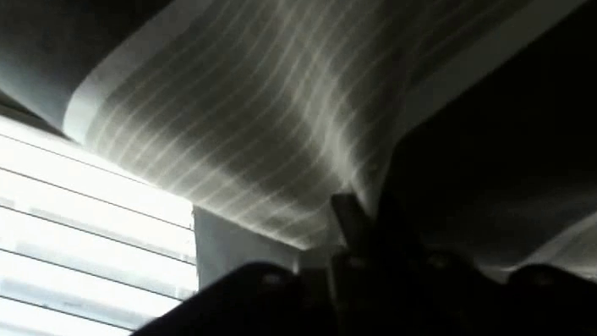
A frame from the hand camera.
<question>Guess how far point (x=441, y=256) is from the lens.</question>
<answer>Approx. 0.133 metres.</answer>
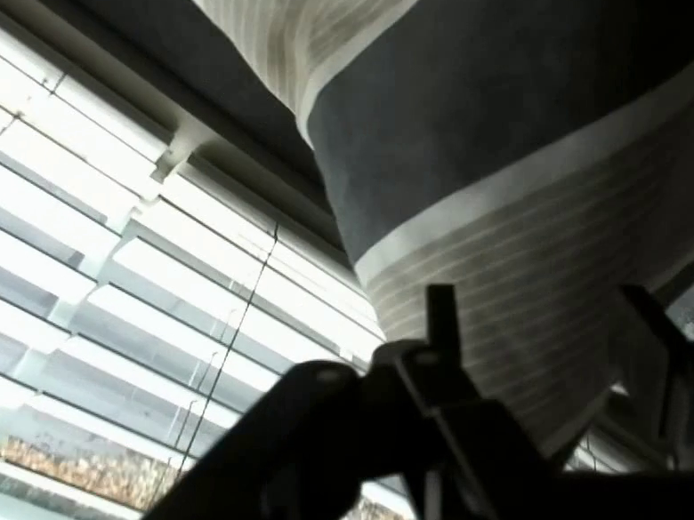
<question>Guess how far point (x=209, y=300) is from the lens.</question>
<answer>Approx. 0.562 metres.</answer>
